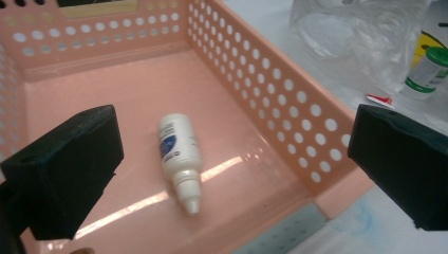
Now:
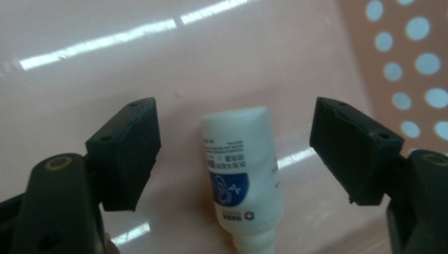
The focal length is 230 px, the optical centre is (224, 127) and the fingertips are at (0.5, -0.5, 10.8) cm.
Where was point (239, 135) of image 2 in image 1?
[171, 121]
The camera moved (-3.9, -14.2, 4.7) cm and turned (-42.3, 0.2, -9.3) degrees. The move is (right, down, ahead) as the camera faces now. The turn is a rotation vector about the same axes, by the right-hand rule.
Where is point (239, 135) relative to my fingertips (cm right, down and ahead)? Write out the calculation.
Match in image 1: (171, 121)
Lens distortion: small
With the camera's turn undone = (171, 121) rotated by (42.3, -0.2, 9.3) degrees = (169, -108)
Parallax in y = -108 - 135 = -243 px
Pixels from centre = -108 - 127 = -235 px
Depth = (focal length × move down - pixels from centre × move ahead) / parallax = (230 × (-14.2) - (-235) × 4.7) / (-243) = (-3266 - (-1104.5)) / (-243) = -2161.5 / (-243) = 8.9 cm
Right of the camera = (x - centre x) × depth / focal length = (239 - 224) × 8.9 / 230 = 0.6 cm
Down from the camera = (y - centre y) × depth / focal length = (135 - 127) × 8.9 / 230 = 0.3 cm
Offset = (right, down, depth) - fingertips = (0.6, 0.3, 8.9) - (0.5, -0.5, 10.8) = (0.1, 0.8, -1.9) cm
If I closed now, would that point be between the fingertips? yes
